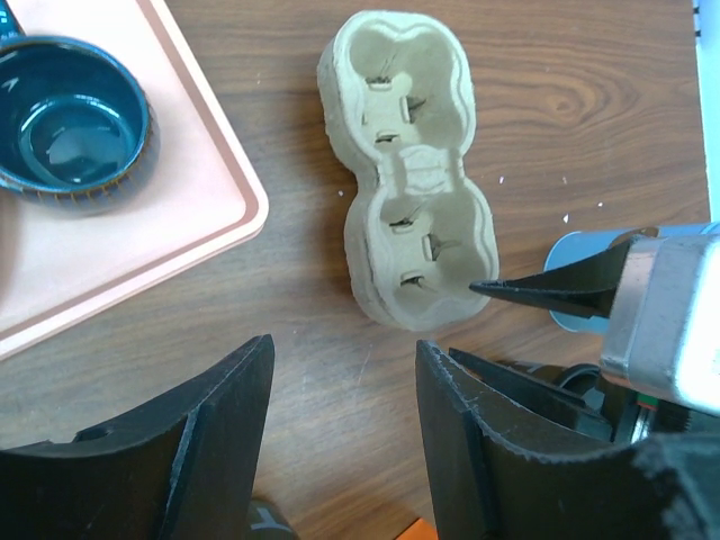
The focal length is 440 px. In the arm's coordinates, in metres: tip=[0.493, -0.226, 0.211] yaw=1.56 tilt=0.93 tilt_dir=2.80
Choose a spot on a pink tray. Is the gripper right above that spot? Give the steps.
Pink tray: pixel (65, 267)
Where the gripper would land: (247, 311)
Error right in the image ≈ -0.111 m
Error up in the image ≈ 0.031 m
Image right, in the arm's axes = (cos(yaw), sin(yaw)) = (cos(1.56), sin(1.56)) = (0.011, 1.000)
Image up, in the arm's axes = (-sin(yaw), cos(yaw)) = (-1.000, 0.011)
Move = error right × image right + error up × image up = -0.111 × (0.011, 1.000) + 0.031 × (-1.000, 0.011) = (-0.032, -0.111) m
Target = tip + move = (0.493, -0.226) + (-0.032, -0.111) = (0.461, -0.337) m
Length of the move = √((-0.032)² + (-0.111)²) = 0.116 m
Lined up (within 0.02 m)? 0.116 ≥ 0.02, so no
